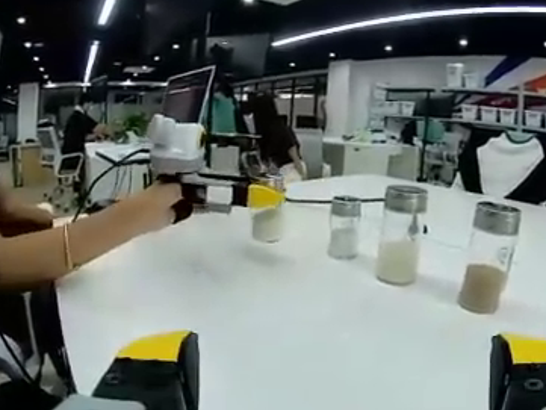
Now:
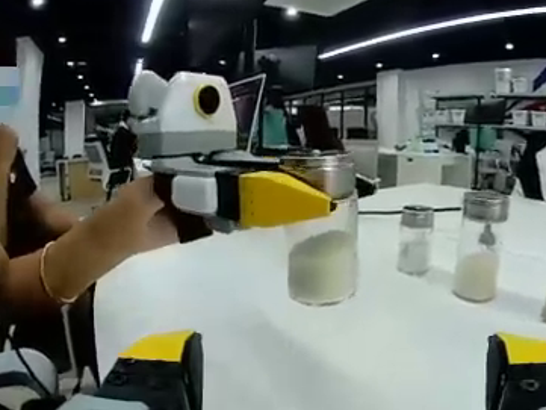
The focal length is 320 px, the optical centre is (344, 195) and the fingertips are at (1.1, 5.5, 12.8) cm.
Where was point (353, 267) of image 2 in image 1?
[284, 250]
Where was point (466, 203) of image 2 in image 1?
[387, 195]
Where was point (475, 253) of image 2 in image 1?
[396, 241]
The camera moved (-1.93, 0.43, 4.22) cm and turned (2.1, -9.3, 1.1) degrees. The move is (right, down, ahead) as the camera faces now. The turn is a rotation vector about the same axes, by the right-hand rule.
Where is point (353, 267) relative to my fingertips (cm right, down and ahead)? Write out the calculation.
Match in image 1: (284, 250)
Lens distortion: too large to triangulate
Depth by eye: about 18.5 cm
Right of the camera = (x - centre x) * depth / focal length = (353 - 344) * 18.5 / 320 = 0.5 cm
Down from the camera = (y - centre y) * depth / focal length = (267 - 195) * 18.5 / 320 = 4.2 cm
From the fingertips = (right, down, depth) - fingertips = (0.5, 4.2, 18.5) - (1.1, 5.5, 12.8) = (-0.6, -1.3, 5.7) cm
Is that point where the fingertips would close? no
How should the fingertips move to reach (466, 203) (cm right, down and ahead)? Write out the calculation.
Match in image 1: (387, 195)
Lens distortion: too large to triangulate
Depth by eye: about 33.8 cm
Right of the camera: about 13.6 cm
Down from the camera: about 0.9 cm
From the fingertips = (right, down, depth) - fingertips = (13.6, 0.9, 33.8) - (1.1, 5.5, 12.8) = (12.5, -4.6, 21.0) cm
Is that point where the fingertips would close? no
